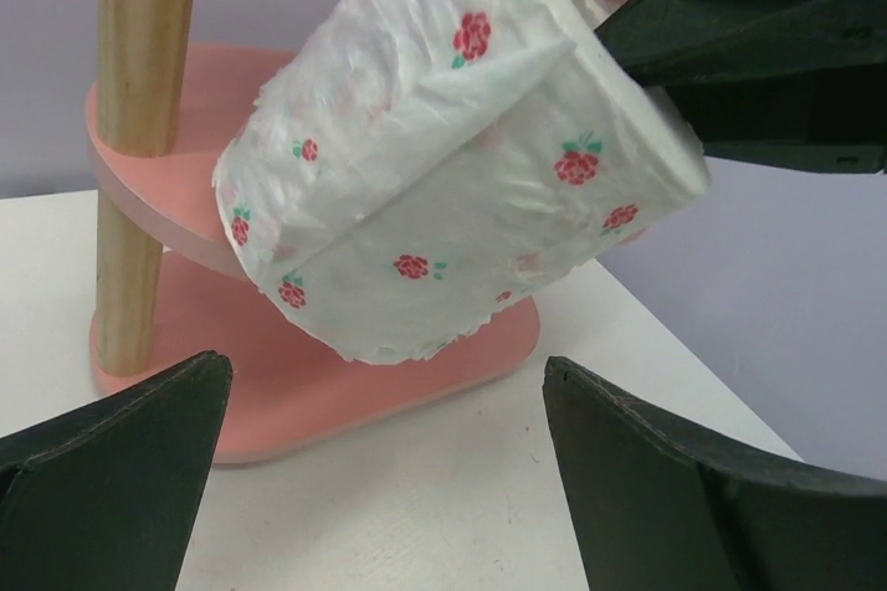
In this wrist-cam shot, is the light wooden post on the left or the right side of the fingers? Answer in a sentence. To center on the light wooden post, the arm must translate left.
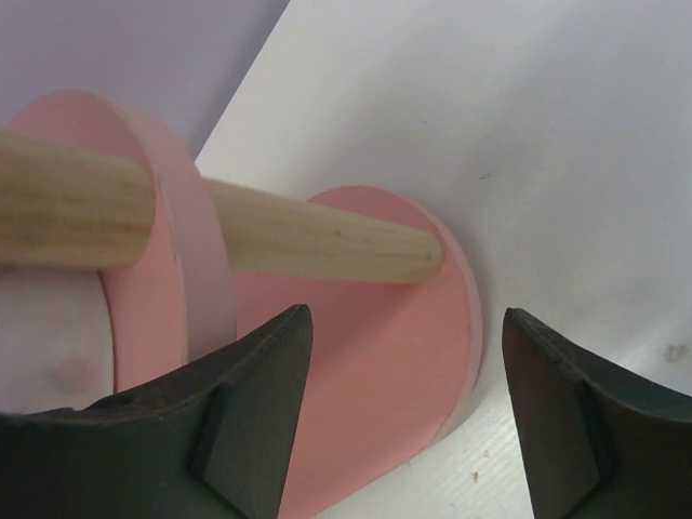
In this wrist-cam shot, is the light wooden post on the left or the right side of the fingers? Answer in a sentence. To center on the light wooden post, the arm must translate left.
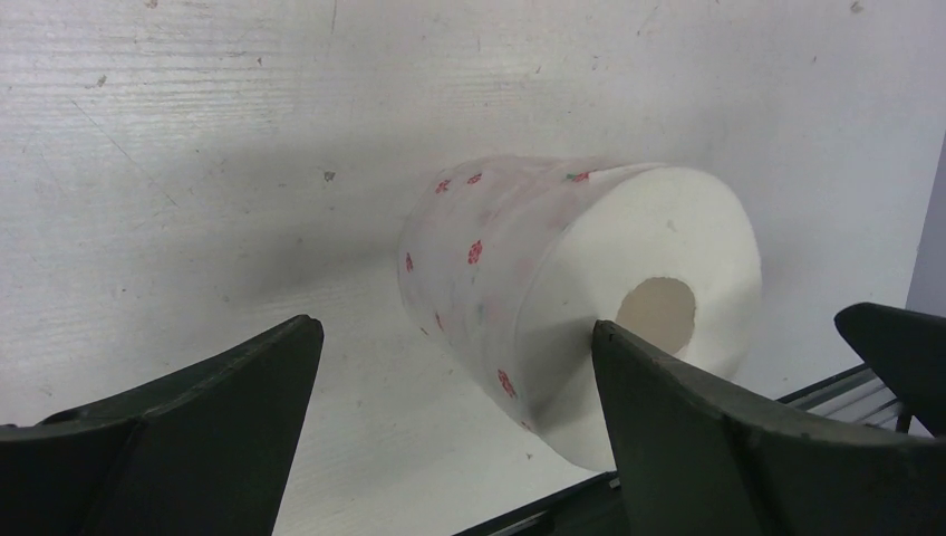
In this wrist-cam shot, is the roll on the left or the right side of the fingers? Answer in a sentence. To center on the roll, the arm must translate right.
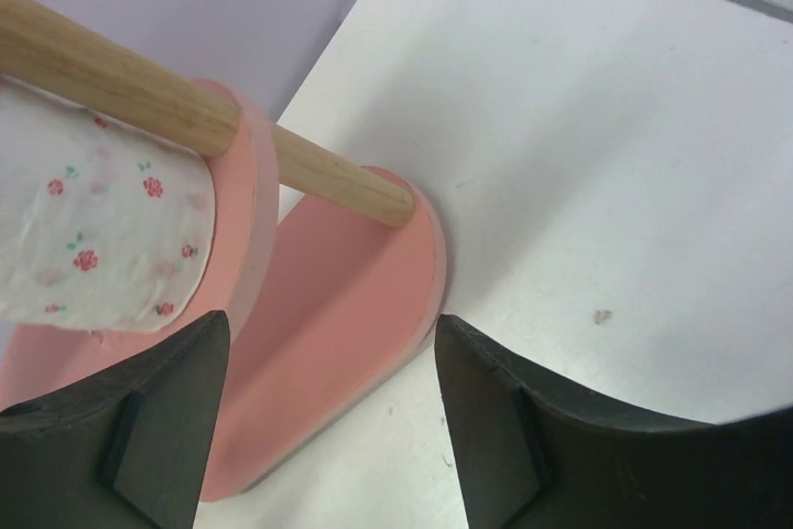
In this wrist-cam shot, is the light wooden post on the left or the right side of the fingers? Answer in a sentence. To center on the light wooden post, the arm must translate left.
